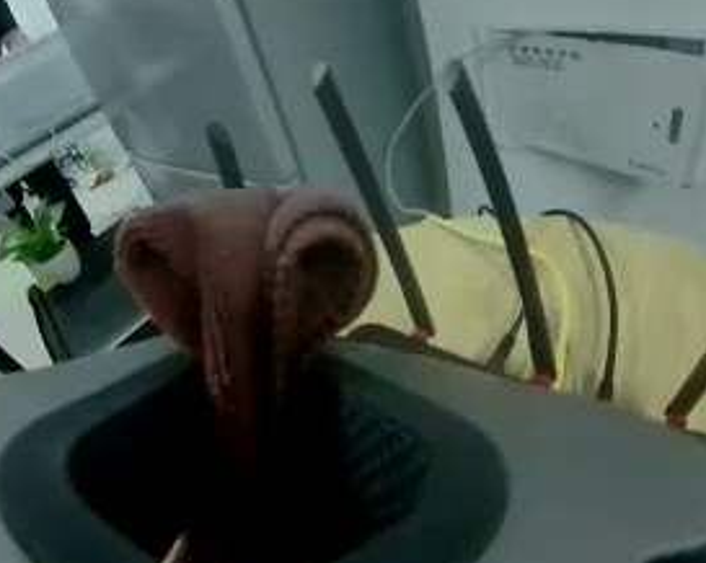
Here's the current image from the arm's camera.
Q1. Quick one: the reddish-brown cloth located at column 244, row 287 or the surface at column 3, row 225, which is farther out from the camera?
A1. The surface at column 3, row 225

